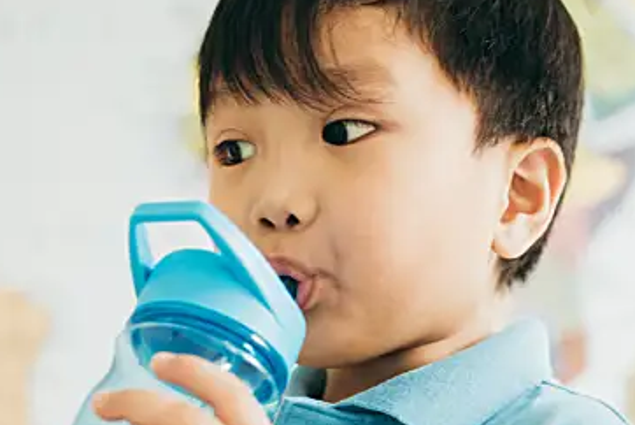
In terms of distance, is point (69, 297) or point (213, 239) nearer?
point (213, 239)

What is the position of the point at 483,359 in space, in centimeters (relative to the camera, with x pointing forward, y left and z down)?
(68, -7, 6)

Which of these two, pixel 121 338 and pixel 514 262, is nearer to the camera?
pixel 121 338

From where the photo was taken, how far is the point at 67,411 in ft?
5.50

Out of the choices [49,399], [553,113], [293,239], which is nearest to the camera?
[293,239]

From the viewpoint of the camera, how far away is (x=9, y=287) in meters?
1.68

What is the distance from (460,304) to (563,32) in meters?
0.17

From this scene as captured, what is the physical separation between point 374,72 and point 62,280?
3.42 feet

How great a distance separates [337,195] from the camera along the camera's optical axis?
68 centimetres

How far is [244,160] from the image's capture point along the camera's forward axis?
0.70 m

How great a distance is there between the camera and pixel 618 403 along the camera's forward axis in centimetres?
179

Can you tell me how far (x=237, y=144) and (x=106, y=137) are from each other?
1.03m

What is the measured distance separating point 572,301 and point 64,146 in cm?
60

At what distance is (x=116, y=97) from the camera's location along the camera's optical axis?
5.67 ft

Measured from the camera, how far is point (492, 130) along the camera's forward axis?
75 centimetres

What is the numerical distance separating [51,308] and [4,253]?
0.25ft

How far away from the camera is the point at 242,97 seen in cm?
71

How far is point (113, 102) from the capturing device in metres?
1.73

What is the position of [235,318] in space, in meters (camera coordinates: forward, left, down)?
(0.52, 0.03, 0.03)

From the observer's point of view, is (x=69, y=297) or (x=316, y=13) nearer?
(x=316, y=13)

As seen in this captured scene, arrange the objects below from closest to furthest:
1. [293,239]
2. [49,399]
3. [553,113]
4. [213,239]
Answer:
[213,239] → [293,239] → [553,113] → [49,399]

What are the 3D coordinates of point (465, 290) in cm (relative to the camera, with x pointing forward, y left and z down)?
(73, -7, 4)

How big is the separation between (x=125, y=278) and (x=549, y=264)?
1.57ft
